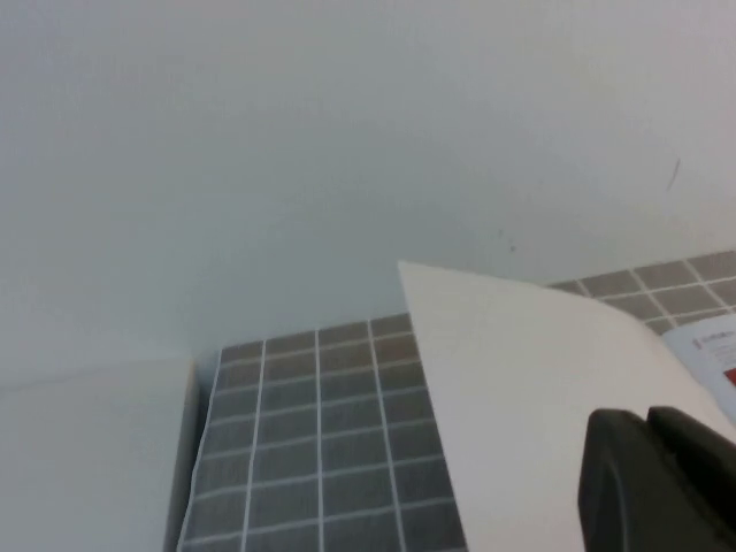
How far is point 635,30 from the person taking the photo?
477mm

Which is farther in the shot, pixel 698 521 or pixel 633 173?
pixel 633 173

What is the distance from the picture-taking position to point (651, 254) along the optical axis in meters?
0.579

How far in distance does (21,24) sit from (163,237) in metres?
0.160

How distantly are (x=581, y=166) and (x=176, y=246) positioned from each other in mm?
307

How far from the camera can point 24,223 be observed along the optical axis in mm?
478

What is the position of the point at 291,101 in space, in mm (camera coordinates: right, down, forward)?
(-48, -122, 464)

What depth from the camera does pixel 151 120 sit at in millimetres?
452

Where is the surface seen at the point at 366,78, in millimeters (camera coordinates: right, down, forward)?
(2, -138, 465)

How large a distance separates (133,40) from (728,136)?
43.1 centimetres

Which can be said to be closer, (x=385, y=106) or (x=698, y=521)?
(x=698, y=521)

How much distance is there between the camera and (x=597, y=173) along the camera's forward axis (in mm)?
532

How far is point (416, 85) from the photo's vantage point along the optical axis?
1.553ft

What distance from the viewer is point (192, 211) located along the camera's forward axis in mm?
493

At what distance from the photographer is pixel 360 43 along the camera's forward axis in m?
0.452

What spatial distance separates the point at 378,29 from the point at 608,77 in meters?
0.169

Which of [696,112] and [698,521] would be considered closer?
[698,521]
